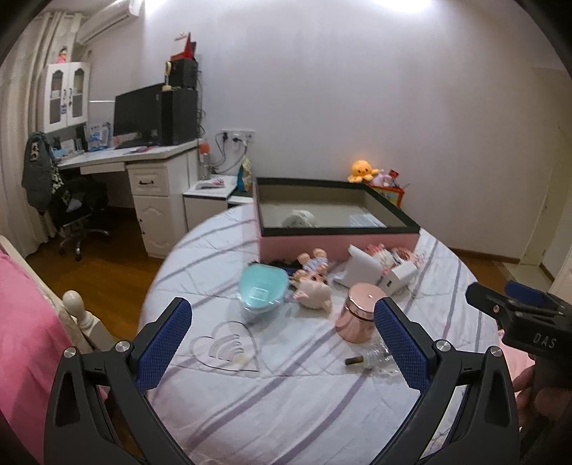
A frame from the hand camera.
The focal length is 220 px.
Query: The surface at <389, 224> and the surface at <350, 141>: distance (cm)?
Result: 115.3 cm
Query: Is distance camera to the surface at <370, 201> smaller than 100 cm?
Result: yes
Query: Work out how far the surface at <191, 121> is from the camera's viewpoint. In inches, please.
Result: 49.0 in
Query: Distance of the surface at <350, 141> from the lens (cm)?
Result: 136.6 cm
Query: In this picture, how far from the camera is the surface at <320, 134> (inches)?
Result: 53.8 in
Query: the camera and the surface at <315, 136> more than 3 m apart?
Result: no
